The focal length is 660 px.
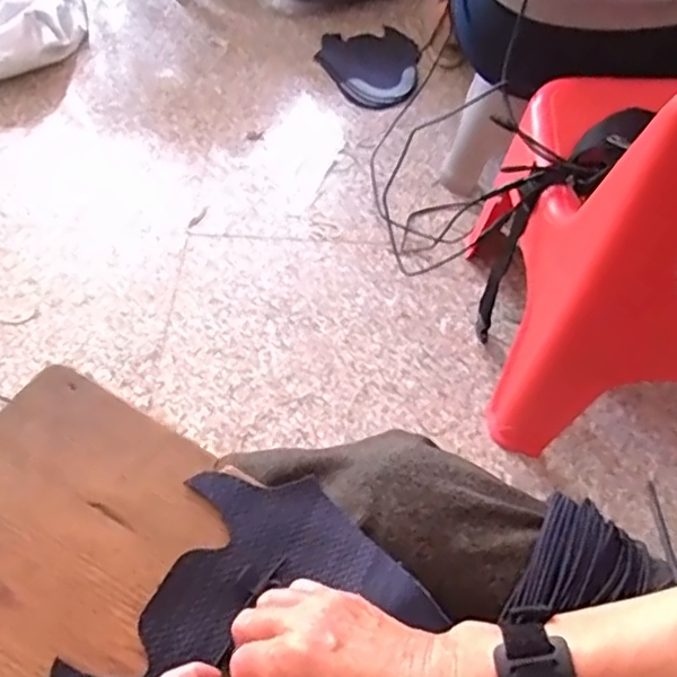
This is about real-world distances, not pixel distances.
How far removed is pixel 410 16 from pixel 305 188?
67.5cm

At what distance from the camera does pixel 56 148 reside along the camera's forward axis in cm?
125.3

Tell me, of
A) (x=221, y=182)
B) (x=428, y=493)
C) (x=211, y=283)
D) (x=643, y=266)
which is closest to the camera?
(x=428, y=493)

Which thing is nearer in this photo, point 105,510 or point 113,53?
point 105,510

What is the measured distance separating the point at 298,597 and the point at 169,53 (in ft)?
4.473

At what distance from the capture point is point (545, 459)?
93.4cm

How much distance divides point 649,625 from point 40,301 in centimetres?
98.4

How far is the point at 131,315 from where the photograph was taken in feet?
3.444

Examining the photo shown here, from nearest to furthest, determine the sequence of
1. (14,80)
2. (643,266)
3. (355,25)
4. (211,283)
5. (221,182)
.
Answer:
(643,266), (211,283), (221,182), (14,80), (355,25)

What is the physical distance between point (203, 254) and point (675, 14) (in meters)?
0.772

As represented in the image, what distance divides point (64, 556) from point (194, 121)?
3.483 feet

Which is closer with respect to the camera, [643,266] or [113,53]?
[643,266]

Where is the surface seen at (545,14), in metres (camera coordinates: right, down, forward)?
(0.279, -0.437, 0.895)

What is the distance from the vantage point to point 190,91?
4.515ft

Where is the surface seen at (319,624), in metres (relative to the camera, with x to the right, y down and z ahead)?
(-0.010, 0.150, 0.349)

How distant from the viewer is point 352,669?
0.330 meters

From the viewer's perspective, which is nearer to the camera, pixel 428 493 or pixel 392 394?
pixel 428 493

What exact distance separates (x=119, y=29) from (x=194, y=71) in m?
0.243

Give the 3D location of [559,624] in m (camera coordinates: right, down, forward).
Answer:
(0.111, 0.144, 0.336)

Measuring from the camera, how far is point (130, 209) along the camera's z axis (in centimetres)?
117.4

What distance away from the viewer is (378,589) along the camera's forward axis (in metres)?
0.414

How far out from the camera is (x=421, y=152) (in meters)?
1.286

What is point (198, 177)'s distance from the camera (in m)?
1.217
